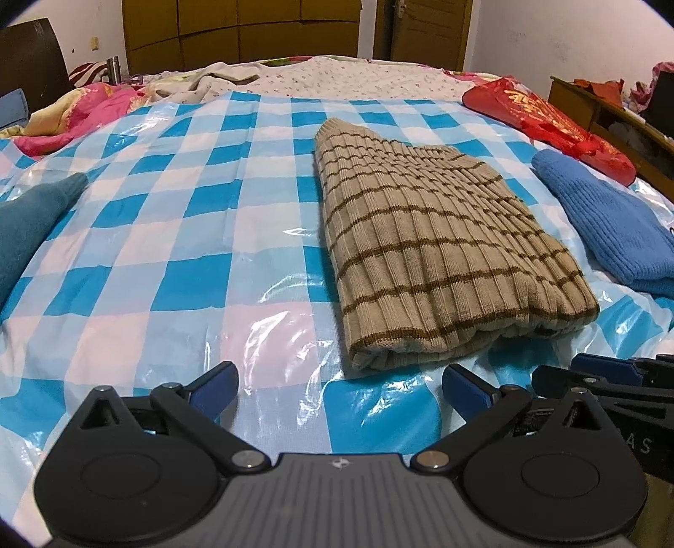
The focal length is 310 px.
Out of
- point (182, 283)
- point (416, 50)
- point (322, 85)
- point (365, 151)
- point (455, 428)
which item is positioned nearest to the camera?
point (455, 428)

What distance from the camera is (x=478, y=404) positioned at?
10.2cm

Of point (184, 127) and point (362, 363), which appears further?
point (184, 127)

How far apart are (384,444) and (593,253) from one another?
321 mm

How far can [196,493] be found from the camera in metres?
0.045

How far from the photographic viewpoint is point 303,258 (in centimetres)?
23.3

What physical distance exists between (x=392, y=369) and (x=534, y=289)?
9.8 centimetres

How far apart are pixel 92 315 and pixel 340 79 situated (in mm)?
848

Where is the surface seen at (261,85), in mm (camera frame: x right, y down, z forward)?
(-162, -425, 527)

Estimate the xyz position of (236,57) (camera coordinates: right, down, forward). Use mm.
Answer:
(-719, -1630, 1632)

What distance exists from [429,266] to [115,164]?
44.7 centimetres

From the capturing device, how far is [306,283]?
21.7cm

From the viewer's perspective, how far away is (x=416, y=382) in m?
0.167

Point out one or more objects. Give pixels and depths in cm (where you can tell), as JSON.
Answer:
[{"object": "blue-and-white checked plastic sheet", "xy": [168, 235], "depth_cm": 24.6}, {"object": "teal garment", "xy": [29, 227]}]

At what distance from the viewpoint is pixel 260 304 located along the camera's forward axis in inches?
7.98

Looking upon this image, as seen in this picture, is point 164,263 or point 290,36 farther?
point 290,36

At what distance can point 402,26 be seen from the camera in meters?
1.930

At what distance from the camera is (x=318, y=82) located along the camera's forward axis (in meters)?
0.649
